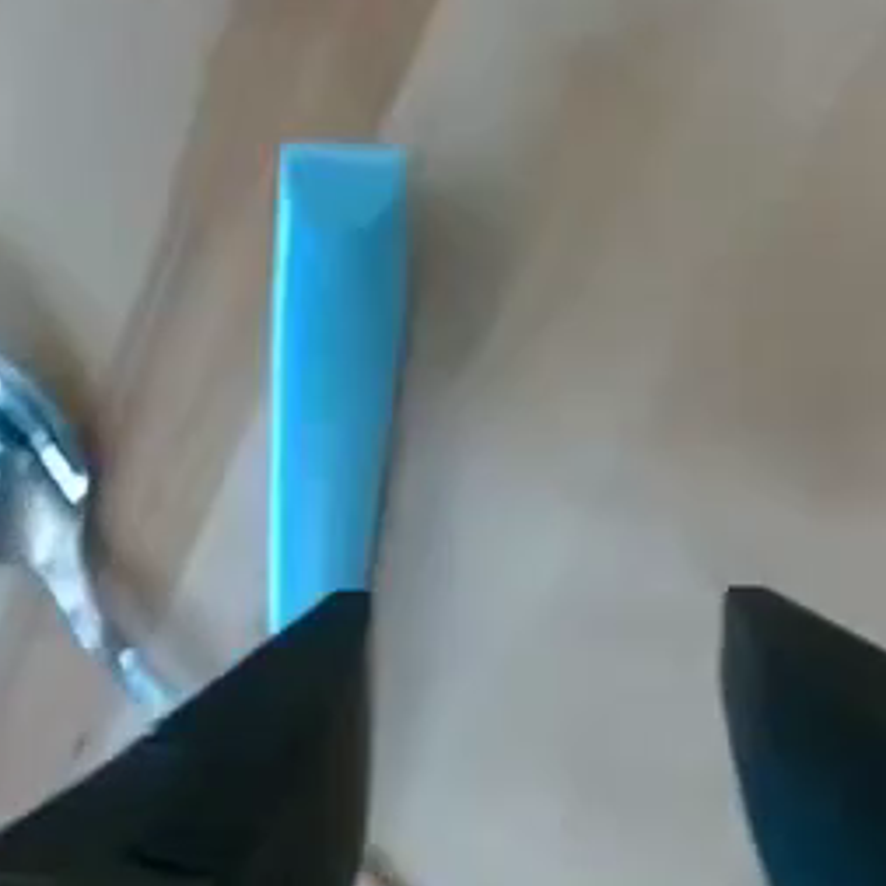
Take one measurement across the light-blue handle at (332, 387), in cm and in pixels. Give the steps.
True span ≈ 1.4 cm
Opposite edges: (271, 385), (393, 389)
Span in pixels = √((393 − 271)² + (389 − 385)²) = 122 px
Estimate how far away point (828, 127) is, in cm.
11.8
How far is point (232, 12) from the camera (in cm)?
12.7
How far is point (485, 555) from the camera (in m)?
0.140
